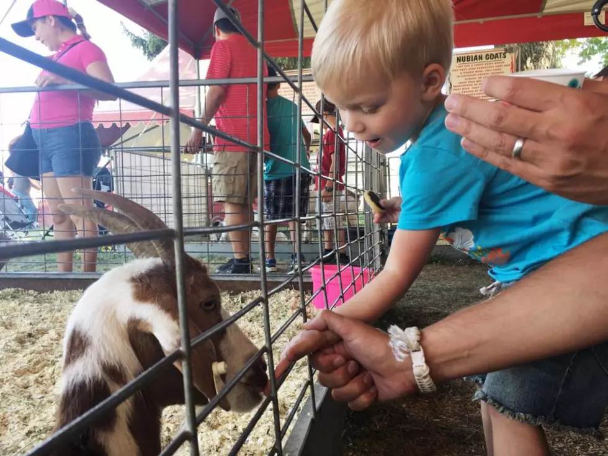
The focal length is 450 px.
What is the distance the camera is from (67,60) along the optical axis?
8.40 ft

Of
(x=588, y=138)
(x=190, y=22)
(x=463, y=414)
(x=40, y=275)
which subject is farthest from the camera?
(x=190, y=22)

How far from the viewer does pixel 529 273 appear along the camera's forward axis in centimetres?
97

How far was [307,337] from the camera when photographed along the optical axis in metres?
0.97

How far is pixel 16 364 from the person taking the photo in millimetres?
2055

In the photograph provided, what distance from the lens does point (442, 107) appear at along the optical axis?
1058 mm

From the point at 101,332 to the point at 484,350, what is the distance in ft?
2.79

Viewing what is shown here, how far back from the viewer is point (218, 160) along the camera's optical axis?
308 cm

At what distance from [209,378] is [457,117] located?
741mm

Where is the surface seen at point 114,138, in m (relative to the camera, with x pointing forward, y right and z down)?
(7.23, -3.06, -1.44)

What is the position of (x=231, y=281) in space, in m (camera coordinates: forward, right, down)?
(3.30, -0.54, 0.39)

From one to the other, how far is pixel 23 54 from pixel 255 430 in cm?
137

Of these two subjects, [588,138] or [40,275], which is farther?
[40,275]

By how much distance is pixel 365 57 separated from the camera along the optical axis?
0.93 m

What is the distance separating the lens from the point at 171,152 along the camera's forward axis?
59cm

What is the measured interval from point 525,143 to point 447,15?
1.60 ft

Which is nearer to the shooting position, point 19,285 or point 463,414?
point 463,414

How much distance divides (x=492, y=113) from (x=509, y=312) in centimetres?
39

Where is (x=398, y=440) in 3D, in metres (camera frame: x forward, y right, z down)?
(1.54, 0.33, 0.73)

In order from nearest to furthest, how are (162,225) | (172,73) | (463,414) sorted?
(172,73)
(162,225)
(463,414)

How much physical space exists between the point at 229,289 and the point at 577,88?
9.25ft

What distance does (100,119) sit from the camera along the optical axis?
274 inches

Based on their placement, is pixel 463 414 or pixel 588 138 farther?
pixel 463 414
